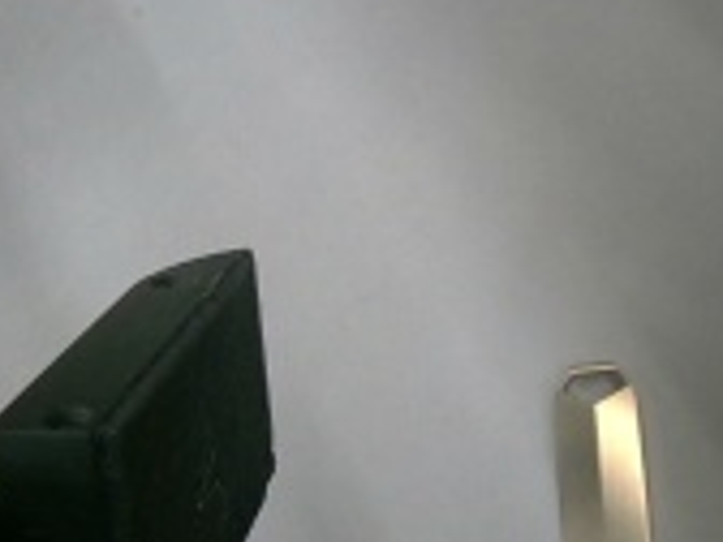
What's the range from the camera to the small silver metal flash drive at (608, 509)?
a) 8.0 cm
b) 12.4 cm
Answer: b
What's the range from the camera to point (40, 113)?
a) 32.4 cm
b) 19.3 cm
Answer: b
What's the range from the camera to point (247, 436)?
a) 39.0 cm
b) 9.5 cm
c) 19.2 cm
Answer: b
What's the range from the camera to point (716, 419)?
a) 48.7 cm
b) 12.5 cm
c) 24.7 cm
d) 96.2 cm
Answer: b
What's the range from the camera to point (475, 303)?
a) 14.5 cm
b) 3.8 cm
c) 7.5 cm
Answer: a
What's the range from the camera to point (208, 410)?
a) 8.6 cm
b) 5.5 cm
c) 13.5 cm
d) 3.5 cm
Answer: a
